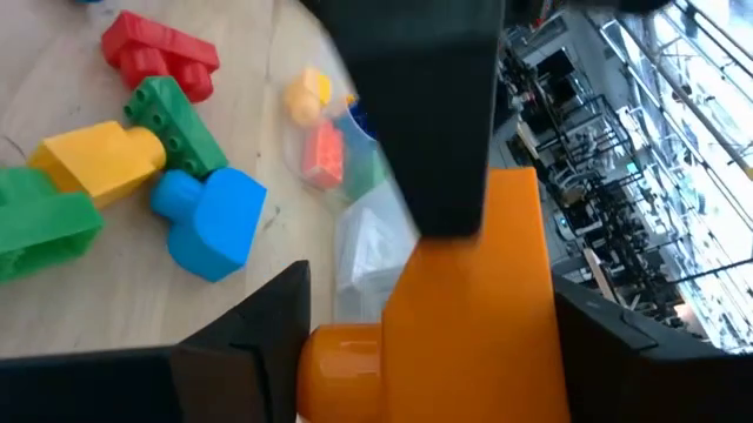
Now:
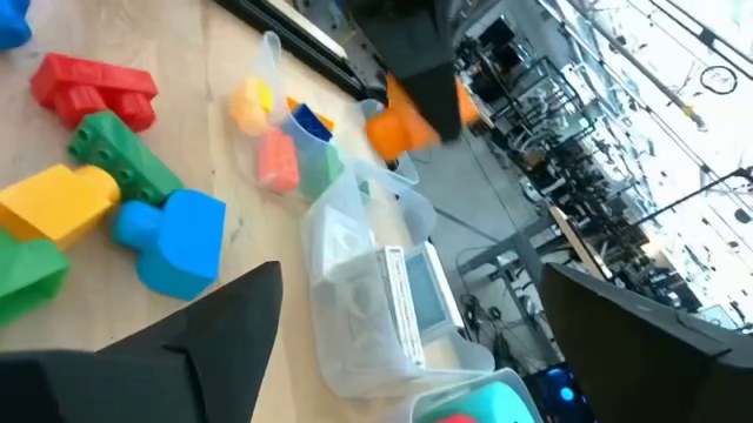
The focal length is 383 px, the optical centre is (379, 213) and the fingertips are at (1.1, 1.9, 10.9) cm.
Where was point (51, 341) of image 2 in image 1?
[70, 299]
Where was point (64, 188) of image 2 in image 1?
[112, 145]
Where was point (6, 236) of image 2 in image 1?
[48, 184]
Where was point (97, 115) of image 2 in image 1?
[157, 79]
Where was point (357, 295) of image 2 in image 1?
[383, 308]
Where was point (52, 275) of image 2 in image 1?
[84, 232]
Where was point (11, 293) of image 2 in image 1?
[41, 243]
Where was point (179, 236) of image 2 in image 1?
[215, 215]
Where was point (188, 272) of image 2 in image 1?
[218, 252]
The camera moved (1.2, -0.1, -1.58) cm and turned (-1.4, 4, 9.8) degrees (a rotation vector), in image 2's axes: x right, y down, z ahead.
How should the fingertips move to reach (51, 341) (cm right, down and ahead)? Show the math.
Match in image 1: (70, 299)
Lens distortion: small
With the camera's turn undone = (70, 299) rotated by (1.4, -4, -9.8) degrees = (46, 350)
Parallax in y = 350 − 341 = 9 px, too small to triangulate
Estimated depth ≈ 17.9 cm
Right of the camera ≈ -15.6 cm
Down from the camera ≈ 6.1 cm
Offset = (right, down, depth) − fingertips = (-15.6, 6.1, 17.9) − (1.1, 1.9, 10.9) = (-16.7, 4.2, 7.0) cm
Between the fingers? no
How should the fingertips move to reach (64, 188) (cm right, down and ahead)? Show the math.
Match in image 1: (112, 145)
Lens distortion: small
With the camera's turn undone = (112, 145) rotated by (1.4, -4, -9.8) degrees = (60, 183)
Parallax in y = 183 − 188 = -5 px, too small to triangulate
Estimated depth ≈ 19.1 cm
Right of the camera ≈ -16.0 cm
Down from the camera ≈ -1.3 cm
Offset = (right, down, depth) − fingertips = (-16.0, -1.3, 19.1) − (1.1, 1.9, 10.9) = (-17.1, -3.2, 8.2) cm
Between the fingers? no
